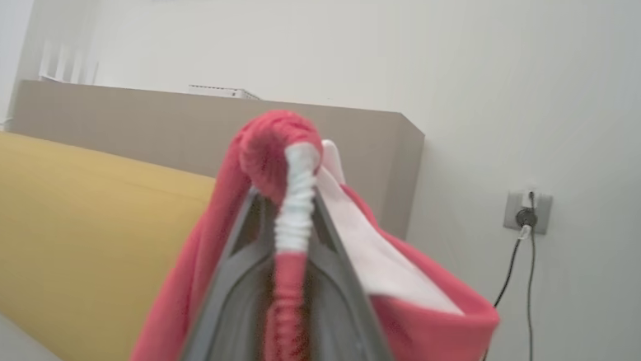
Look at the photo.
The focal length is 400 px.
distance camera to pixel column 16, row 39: 149 cm
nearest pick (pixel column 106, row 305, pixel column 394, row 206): Pixel column 106, row 305
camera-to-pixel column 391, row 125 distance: 85 cm
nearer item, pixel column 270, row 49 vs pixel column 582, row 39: Pixel column 582, row 39
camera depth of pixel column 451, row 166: 104 cm
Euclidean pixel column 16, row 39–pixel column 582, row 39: 194 cm
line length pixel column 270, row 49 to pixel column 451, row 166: 68 cm
